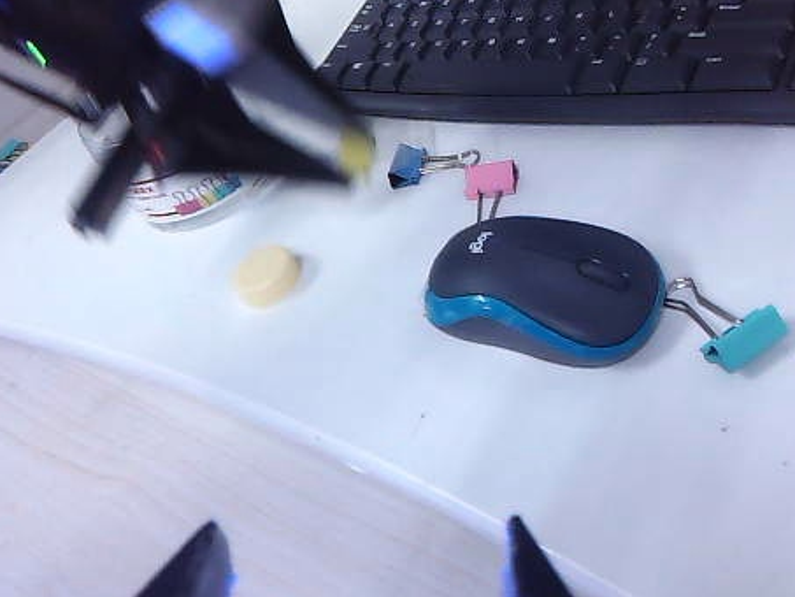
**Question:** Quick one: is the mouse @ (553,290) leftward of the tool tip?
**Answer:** no

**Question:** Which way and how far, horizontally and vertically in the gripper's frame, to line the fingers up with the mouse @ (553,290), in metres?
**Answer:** Move 0.05 m right and 0.10 m down.

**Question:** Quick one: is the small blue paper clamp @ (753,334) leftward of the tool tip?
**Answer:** no

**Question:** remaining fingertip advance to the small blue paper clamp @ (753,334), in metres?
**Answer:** Still 0.15 m.

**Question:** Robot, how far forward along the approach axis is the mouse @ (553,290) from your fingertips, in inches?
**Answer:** Still 7 in.

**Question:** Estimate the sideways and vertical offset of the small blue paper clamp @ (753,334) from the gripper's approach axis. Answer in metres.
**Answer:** It's 0.11 m right and 0.09 m down.

